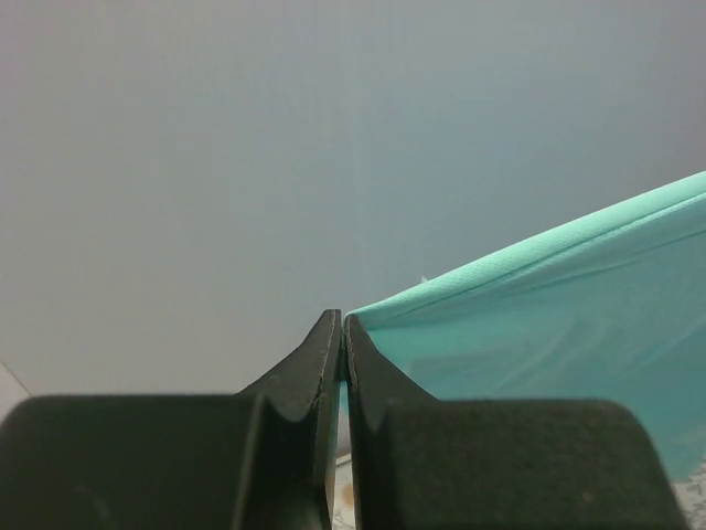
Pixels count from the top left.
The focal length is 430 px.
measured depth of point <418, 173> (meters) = 0.477
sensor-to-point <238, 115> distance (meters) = 0.382
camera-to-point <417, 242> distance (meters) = 0.527
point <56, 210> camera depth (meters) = 0.364
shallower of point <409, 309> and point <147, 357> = point <409, 309>
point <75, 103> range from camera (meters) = 0.332
